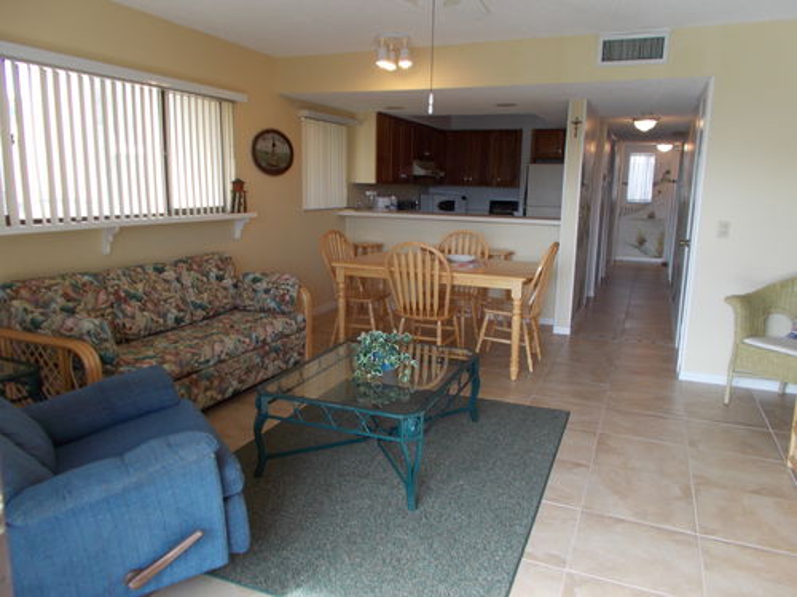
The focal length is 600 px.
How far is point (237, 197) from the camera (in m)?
4.75
